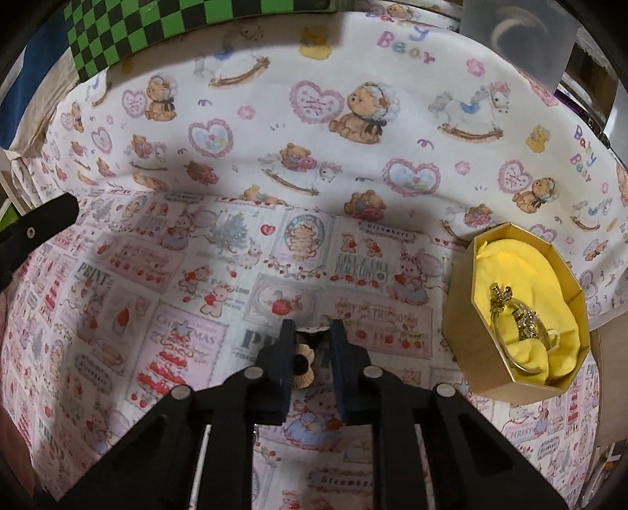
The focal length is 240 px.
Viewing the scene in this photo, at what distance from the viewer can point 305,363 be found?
11.0cm

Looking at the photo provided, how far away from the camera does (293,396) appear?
112 mm

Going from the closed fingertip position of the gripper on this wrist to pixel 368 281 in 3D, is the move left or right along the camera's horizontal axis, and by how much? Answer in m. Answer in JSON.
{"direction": "right", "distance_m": 0.035}

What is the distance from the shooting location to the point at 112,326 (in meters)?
0.12

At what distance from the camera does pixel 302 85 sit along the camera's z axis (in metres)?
0.10

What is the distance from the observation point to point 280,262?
157mm

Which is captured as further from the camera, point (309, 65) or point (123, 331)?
point (123, 331)

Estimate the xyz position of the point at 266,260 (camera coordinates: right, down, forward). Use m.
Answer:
(-0.030, -0.003, 0.157)

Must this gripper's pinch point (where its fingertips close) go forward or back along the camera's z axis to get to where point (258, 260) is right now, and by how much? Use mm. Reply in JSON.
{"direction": "forward", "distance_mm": 27}

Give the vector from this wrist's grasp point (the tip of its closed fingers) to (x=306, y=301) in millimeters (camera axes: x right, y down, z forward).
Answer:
(-5, -14, 14)

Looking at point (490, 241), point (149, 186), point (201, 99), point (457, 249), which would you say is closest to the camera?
point (201, 99)

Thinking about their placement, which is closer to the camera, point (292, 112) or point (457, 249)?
point (292, 112)

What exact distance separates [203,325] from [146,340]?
42mm

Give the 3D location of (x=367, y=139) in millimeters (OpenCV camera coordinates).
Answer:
(31, -71, 119)

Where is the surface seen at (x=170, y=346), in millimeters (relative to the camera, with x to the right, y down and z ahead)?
(-86, 50, 122)

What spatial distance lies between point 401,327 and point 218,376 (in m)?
0.11

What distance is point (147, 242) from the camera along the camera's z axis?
0.16 metres

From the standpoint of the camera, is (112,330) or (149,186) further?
(149,186)

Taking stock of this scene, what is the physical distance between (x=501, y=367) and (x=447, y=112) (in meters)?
0.13

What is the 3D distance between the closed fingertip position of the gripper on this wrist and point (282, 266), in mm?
49

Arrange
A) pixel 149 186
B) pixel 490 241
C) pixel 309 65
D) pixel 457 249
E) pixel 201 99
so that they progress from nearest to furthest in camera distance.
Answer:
pixel 309 65, pixel 201 99, pixel 490 241, pixel 457 249, pixel 149 186

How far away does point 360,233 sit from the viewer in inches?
6.63

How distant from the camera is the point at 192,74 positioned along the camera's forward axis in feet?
0.31

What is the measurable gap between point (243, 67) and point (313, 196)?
10.2cm

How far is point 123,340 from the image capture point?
0.387ft

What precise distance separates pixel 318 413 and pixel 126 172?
0.26m

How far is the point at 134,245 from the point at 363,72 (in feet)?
0.66
